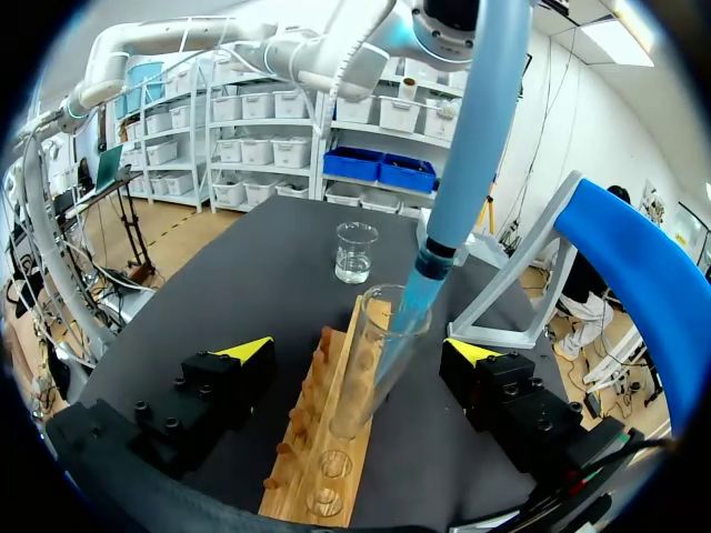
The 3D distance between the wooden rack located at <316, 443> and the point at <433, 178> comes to 169 cm.
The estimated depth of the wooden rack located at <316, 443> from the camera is 12 cm.
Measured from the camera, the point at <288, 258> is 42 cm away.
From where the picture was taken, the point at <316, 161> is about 170 cm away.
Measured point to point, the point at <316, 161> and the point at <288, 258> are 150 cm apart.
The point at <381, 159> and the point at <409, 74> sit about 79 cm from each other.
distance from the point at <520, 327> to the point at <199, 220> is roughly 258 cm
